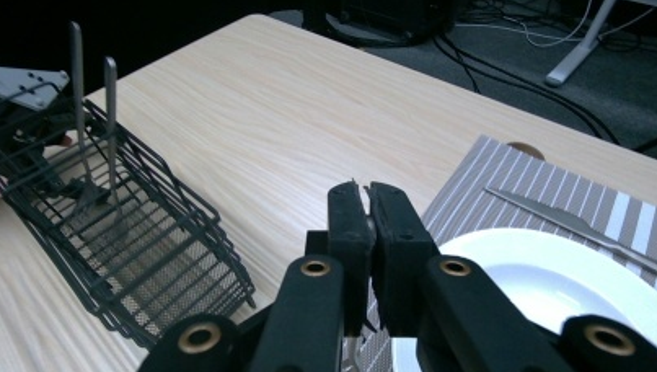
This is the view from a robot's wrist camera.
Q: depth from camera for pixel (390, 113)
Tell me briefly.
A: Looks like 467mm.
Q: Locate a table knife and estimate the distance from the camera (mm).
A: (576, 225), 336mm
